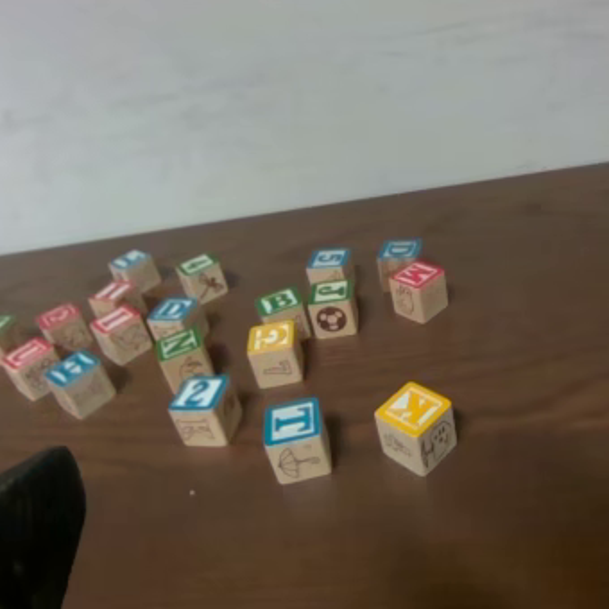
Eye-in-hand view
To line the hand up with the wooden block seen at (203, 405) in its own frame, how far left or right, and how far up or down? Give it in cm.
9.2 cm to the left and 12.9 cm down
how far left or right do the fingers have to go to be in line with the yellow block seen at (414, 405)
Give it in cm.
2.5 cm to the right
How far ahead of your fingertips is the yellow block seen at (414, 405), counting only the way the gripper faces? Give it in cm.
17.5 cm
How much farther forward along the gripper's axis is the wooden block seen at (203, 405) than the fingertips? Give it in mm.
199 mm
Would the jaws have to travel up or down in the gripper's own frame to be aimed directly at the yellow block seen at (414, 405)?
down
